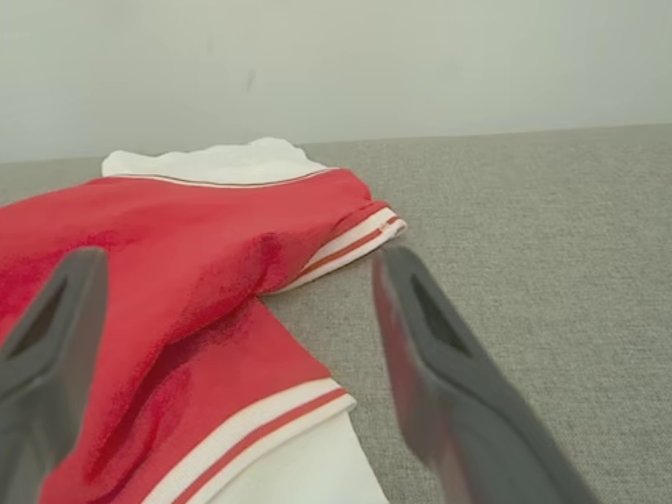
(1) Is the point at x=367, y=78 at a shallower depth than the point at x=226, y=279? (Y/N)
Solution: N
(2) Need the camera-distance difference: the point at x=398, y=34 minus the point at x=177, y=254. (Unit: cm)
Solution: roughly 26.7 centimeters
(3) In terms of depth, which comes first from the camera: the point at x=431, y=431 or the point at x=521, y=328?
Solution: the point at x=431, y=431
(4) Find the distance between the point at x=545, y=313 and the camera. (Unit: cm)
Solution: roughly 28.5 centimeters
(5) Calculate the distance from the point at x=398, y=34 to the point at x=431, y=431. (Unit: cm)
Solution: roughly 51.0 centimeters
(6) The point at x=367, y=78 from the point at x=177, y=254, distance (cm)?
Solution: roughly 33.9 centimeters
